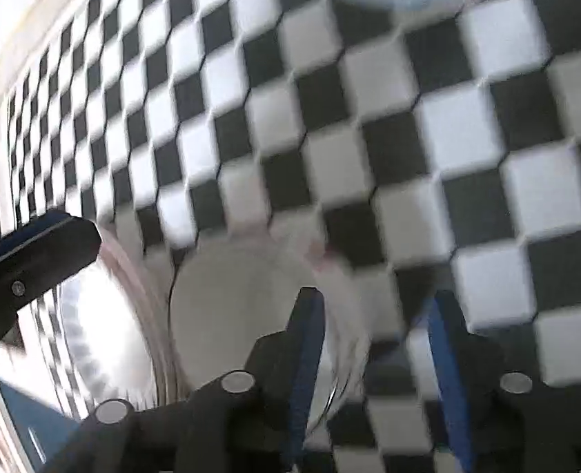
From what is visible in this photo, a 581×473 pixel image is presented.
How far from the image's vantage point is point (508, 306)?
192 millimetres

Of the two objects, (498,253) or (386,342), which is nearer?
(498,253)

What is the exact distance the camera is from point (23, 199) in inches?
21.54

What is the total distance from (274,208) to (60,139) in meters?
0.34

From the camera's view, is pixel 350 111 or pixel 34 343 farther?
pixel 34 343

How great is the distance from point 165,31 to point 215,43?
0.07 metres

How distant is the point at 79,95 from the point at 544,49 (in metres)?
0.44

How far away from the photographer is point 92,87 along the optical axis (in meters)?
0.39

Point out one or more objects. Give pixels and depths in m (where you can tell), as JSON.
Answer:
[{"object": "ribbed plate", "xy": [102, 339], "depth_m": 0.399}, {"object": "white bowl", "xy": [240, 311]}]

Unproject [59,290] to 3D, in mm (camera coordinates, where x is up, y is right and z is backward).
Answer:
(-59, -242, -395)

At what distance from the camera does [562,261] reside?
0.17 meters

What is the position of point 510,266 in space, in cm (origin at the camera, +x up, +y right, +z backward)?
(-1.6, 10.6, -18.9)

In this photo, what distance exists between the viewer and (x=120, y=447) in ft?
0.22

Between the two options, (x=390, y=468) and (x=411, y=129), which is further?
(x=390, y=468)

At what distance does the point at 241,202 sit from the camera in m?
0.28

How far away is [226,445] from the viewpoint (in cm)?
7.0

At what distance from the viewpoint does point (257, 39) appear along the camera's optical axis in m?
0.26

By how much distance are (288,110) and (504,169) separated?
13.2 centimetres
